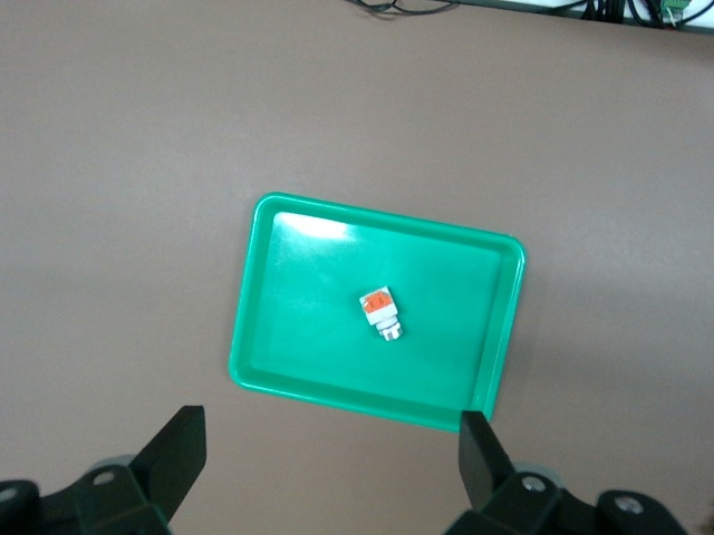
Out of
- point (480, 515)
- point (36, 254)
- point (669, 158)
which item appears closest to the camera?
point (480, 515)

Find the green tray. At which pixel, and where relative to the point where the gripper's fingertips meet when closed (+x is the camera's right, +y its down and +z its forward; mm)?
(259, 290), offset (-120, -39, 395)

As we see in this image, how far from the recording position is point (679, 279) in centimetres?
53.7

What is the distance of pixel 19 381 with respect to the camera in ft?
1.932

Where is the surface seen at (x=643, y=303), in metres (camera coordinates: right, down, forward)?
(0.357, 0.040, 0.542)

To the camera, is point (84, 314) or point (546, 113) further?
point (84, 314)

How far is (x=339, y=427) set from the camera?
57.3cm

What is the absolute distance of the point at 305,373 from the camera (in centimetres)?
57.0

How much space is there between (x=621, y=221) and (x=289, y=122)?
434 millimetres

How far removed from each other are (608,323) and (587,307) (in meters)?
0.035

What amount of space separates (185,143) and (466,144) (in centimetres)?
35.6

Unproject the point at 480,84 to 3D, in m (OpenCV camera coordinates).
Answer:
(0.147, -0.231, 0.529)

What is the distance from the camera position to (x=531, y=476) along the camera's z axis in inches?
4.24

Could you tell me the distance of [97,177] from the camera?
56.0cm

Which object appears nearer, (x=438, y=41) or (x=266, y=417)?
(x=438, y=41)

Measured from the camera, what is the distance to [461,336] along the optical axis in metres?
0.555

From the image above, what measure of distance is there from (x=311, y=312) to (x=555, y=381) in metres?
0.327

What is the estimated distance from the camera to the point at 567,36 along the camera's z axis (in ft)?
1.702
